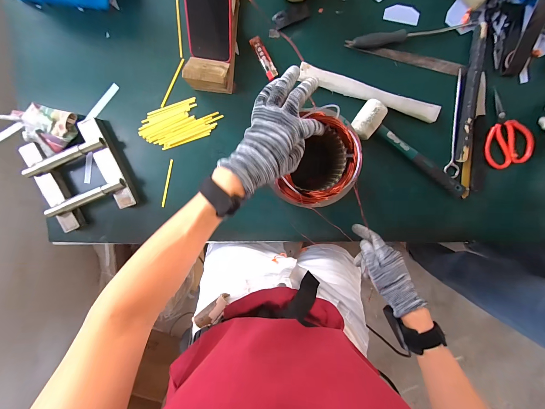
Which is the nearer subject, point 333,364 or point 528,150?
point 333,364

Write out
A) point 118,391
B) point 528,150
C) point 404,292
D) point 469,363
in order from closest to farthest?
point 118,391 < point 404,292 < point 528,150 < point 469,363

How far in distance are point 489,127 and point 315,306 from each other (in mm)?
510

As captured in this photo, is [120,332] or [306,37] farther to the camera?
[306,37]

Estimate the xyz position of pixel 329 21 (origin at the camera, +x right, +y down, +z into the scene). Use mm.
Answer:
(115, -368, 480)

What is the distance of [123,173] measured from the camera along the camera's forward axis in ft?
1.69

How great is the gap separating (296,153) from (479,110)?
454 millimetres

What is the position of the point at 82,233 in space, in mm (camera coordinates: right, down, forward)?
(-428, 65, 538)

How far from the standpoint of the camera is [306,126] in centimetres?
30.8

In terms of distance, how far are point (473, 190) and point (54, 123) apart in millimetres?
886

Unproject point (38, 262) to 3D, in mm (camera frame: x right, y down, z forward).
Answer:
(-887, 220, 905)

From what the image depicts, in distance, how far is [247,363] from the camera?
200 millimetres

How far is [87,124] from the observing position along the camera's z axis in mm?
499

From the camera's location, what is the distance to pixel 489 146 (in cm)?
50.2

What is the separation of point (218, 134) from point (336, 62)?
0.954ft

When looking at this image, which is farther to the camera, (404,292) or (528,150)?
(528,150)

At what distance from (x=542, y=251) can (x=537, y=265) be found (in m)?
0.07

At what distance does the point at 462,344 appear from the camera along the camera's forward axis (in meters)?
1.33

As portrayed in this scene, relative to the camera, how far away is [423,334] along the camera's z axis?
1.152ft

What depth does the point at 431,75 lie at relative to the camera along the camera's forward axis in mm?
491

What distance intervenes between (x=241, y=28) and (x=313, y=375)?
0.59 m

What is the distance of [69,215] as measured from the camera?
515 millimetres

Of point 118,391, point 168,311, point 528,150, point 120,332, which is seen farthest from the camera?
point 168,311
